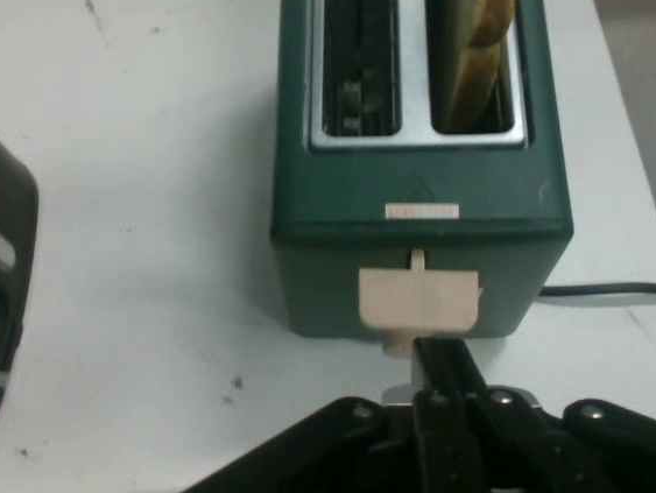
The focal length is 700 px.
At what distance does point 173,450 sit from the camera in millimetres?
422

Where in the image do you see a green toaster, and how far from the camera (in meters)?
[416,185], 0.292 meters

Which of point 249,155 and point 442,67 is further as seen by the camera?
point 249,155

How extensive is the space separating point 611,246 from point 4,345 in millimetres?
385

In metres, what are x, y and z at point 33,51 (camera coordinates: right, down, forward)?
(-0.225, -0.149, 0.544)

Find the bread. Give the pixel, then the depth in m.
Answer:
[480, 41], 0.289 m

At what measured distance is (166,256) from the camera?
1.547 feet

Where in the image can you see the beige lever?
[418, 298]

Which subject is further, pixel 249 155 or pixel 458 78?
pixel 249 155

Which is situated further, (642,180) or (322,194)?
(642,180)

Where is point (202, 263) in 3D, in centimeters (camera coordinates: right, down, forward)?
(-8.4, 1.2, 46.9)

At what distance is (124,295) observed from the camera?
0.462 metres

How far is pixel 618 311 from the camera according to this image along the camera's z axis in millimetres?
441

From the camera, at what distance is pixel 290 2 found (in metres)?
0.336

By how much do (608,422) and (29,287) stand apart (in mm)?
415

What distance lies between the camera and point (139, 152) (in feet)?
1.654

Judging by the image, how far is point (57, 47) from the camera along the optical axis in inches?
21.44

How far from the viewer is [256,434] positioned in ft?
1.389

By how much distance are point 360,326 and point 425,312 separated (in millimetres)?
123

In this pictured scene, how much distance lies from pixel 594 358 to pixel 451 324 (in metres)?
0.181
